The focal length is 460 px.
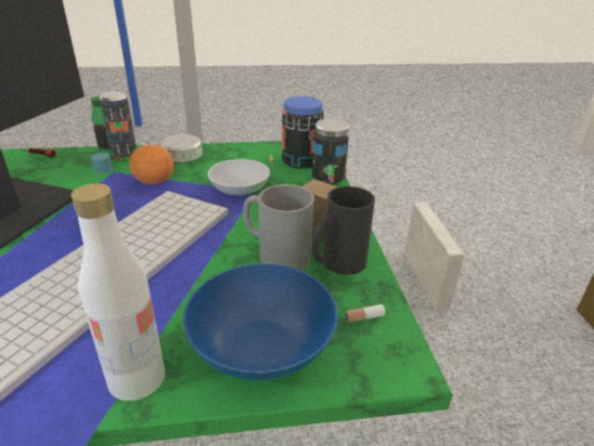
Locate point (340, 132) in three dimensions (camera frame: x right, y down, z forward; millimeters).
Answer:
(79, -165, 840)

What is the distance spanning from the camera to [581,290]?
1930mm

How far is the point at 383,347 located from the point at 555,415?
47.30 inches

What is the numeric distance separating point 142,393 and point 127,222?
0.33 m

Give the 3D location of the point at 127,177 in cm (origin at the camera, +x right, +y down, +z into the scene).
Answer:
(-33.2, -8.8, 90.2)

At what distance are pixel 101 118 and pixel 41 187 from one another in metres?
0.19

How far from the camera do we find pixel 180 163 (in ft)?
3.15

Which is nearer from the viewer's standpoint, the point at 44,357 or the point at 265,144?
the point at 44,357

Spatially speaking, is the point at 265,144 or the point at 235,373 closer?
the point at 235,373

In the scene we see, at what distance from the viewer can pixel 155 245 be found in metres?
0.68

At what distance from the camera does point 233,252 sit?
70.4 centimetres

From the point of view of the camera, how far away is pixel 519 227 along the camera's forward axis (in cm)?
233.6

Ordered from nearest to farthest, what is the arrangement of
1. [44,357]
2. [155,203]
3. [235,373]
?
[235,373] → [44,357] → [155,203]

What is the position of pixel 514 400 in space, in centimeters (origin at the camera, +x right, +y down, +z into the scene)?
(69.4, 56.4, 146.7)

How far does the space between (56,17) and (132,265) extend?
0.62 m

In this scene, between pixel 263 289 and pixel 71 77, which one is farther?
pixel 71 77

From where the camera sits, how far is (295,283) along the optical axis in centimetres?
58.5

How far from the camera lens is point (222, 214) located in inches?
30.54

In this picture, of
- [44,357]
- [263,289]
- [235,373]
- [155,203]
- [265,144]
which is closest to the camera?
[235,373]

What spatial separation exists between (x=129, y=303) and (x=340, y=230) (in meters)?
0.30

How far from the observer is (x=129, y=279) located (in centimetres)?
41.4

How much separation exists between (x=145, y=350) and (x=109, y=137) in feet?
2.00

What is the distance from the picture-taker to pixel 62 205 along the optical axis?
799 millimetres
